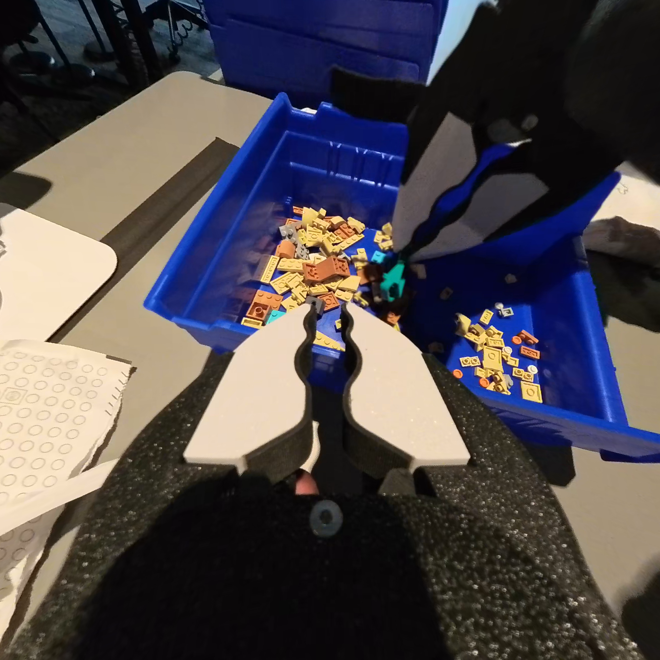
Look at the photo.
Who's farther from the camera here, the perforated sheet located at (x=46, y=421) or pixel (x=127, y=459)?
It would be the perforated sheet located at (x=46, y=421).
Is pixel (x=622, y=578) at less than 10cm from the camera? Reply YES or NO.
NO
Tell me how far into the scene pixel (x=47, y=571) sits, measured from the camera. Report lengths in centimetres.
Depth: 16.0cm.
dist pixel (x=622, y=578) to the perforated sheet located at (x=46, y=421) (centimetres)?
Somewhere around 38.9cm.
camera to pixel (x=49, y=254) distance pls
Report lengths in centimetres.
I'd estimate 25.0cm.
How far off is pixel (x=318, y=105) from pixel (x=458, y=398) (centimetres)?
The distance is about 48.7cm.
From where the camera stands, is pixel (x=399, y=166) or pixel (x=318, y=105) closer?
Pixel (x=399, y=166) is closer to the camera.
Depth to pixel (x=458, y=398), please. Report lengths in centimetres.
It's roughly 7.8cm from the lens.
